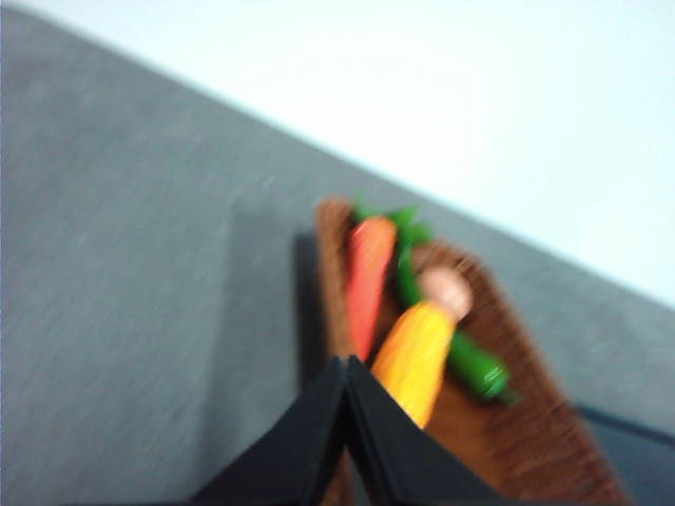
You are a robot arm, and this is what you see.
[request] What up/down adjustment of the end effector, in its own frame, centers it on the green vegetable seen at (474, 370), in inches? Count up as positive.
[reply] -5.9
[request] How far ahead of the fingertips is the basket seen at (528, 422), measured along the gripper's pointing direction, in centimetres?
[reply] 18.8
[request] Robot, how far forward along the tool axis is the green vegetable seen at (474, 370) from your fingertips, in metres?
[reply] 0.220
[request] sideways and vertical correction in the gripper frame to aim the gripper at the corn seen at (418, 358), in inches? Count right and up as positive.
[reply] (1.9, -4.4)
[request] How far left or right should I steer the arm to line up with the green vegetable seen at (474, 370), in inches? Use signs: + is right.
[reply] 4.0
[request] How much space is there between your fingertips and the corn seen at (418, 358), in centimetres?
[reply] 21.3
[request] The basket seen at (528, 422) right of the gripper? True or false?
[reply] True.
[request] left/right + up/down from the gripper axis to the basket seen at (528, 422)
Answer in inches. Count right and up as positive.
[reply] (5.4, -6.8)
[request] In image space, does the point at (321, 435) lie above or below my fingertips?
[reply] Below.
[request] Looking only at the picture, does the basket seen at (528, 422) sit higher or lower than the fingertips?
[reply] Lower.
